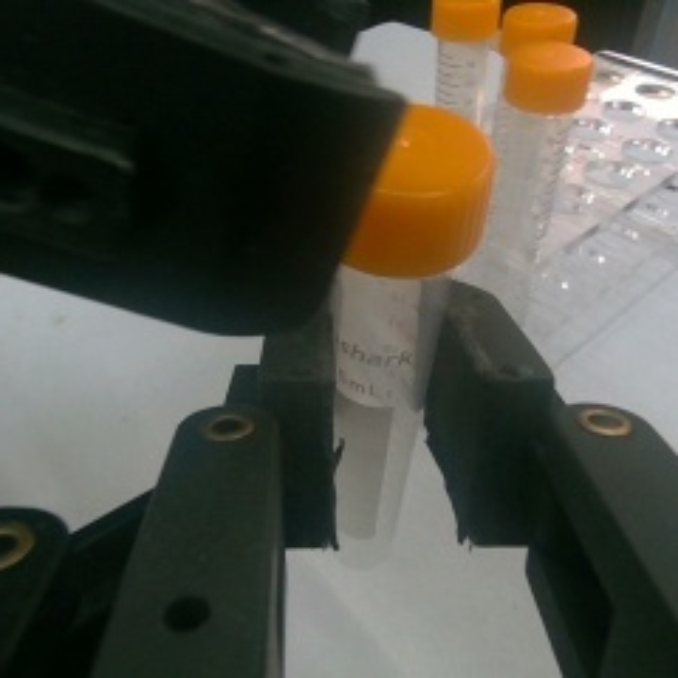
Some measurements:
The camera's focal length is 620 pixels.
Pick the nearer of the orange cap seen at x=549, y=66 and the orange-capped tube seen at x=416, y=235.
The orange-capped tube
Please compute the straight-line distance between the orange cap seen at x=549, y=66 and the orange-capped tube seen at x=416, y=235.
Roughly 0.107 metres
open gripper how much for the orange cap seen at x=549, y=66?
Roughly 0.020 metres
